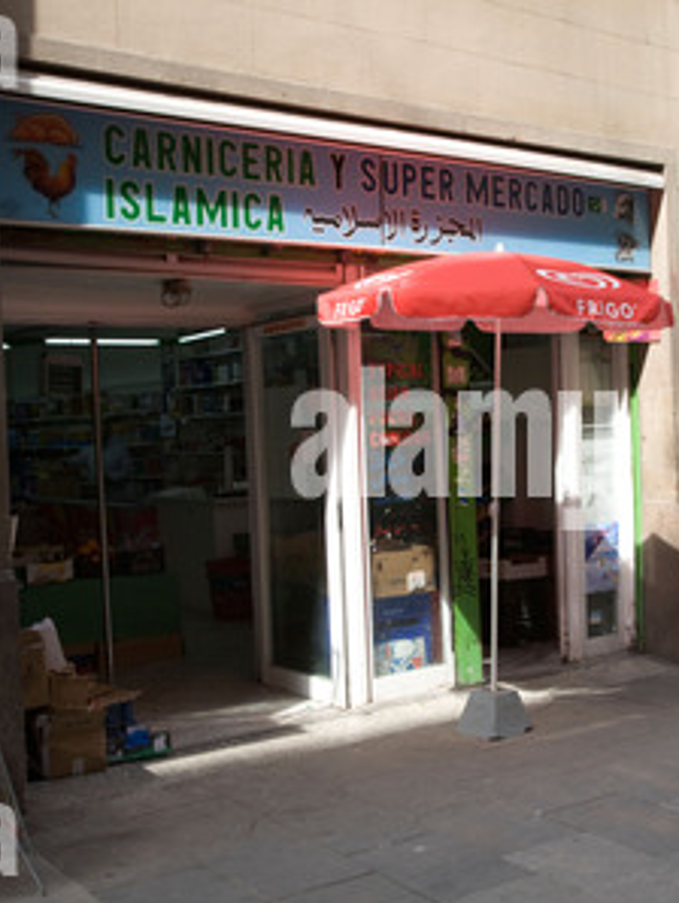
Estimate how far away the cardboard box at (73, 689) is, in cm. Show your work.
Edge pixels: (49, 689), (96, 689)
Physical size ≈ 24.7 cm
Size in the image = 96 - 49 = 47 px
Focal length ≈ 1170 px
Depth = focal length * physical size / size in the image = 1170 * 24.7 / 47 = 614.9 cm
